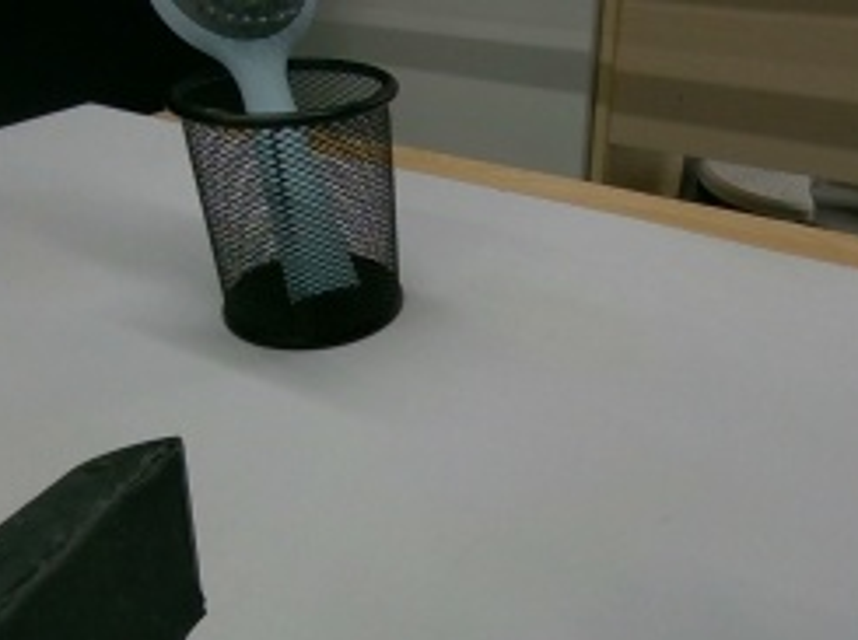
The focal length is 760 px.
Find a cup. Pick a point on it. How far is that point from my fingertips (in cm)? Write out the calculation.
Where the fingertips would meet: pixel (531, 463), depth ≈ 11.2 cm
Cup: pixel (295, 169), depth ≈ 28.1 cm
Forward = object depth − fingertip depth = 28.1 − 11.2 = 16.9 cm
Right of the fingertips ≈ -7.4 cm
Down from the fingertips ≈ -9.9 cm
Straight-line distance = √(forward² + right² + down²) = √(16.9² + (-7.4)² + (-9.9)²) = 20.9 cm
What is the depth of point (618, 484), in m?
0.256
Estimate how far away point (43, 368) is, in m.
0.314
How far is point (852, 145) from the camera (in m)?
1.281
